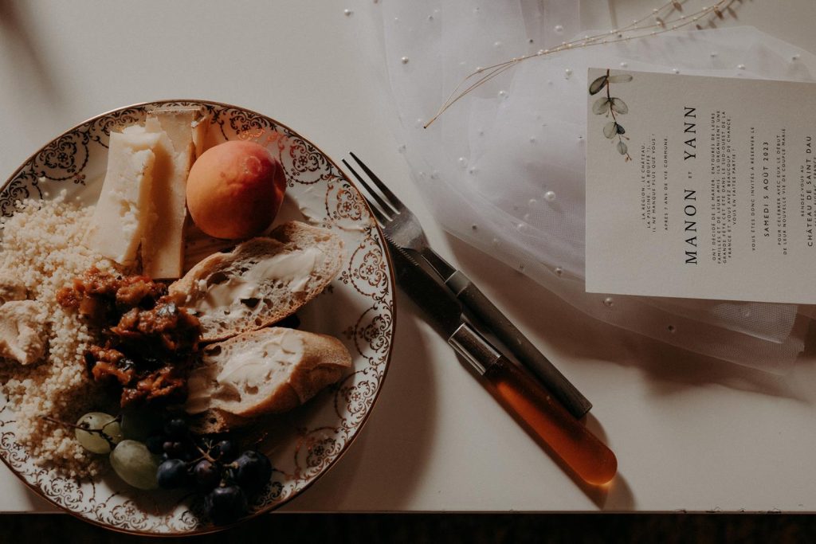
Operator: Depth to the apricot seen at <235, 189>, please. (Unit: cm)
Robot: Around 45.2 centimeters
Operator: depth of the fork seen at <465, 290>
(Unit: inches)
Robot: Around 19.5 inches
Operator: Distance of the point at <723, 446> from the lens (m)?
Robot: Around 0.497 meters
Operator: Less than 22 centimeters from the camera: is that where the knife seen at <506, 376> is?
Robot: No
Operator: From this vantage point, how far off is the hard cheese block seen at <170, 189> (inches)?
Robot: Around 18.7 inches
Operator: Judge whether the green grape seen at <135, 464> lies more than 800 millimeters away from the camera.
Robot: No
